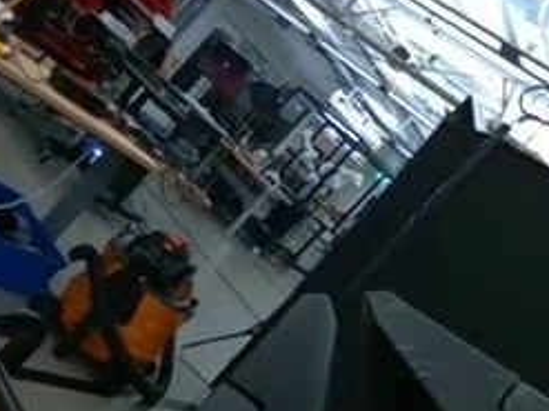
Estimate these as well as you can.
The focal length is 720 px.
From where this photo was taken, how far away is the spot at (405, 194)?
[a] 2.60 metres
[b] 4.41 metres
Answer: a
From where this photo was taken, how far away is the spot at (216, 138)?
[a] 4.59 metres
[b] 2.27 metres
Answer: a
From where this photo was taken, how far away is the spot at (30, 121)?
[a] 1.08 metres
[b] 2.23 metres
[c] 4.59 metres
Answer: c
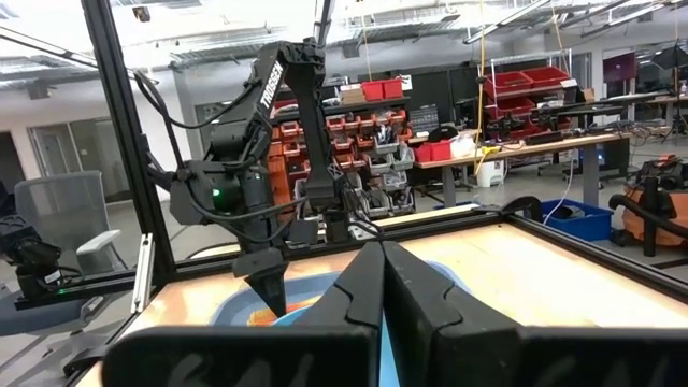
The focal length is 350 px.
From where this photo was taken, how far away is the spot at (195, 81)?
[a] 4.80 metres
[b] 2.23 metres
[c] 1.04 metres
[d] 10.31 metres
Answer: a
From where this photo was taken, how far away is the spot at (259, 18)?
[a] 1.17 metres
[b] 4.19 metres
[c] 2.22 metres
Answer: b
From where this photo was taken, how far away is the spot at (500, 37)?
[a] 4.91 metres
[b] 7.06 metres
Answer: a
